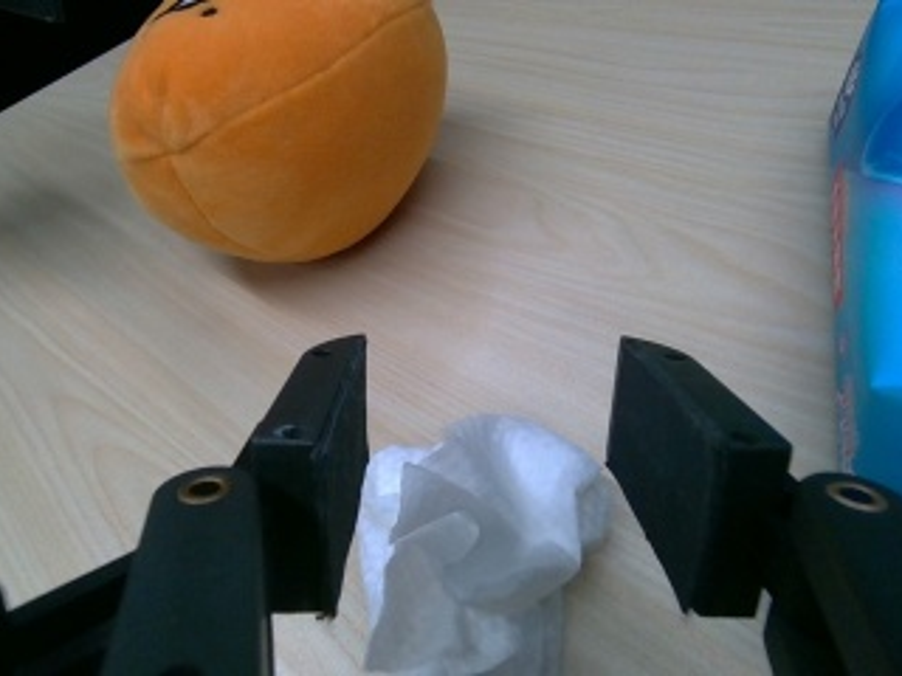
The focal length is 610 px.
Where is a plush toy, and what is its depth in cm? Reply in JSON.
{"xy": [280, 91], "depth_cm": 19.2}
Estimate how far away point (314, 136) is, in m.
0.20
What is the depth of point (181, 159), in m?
0.20
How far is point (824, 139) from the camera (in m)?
0.24
